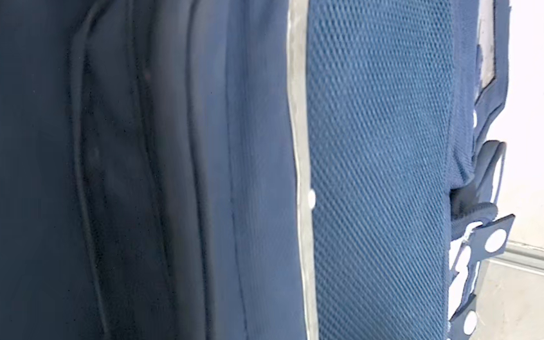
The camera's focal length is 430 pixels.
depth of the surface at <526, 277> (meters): 0.921
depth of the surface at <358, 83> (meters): 0.118
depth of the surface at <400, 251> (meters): 0.150
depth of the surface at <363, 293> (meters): 0.137
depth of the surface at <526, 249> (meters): 0.921
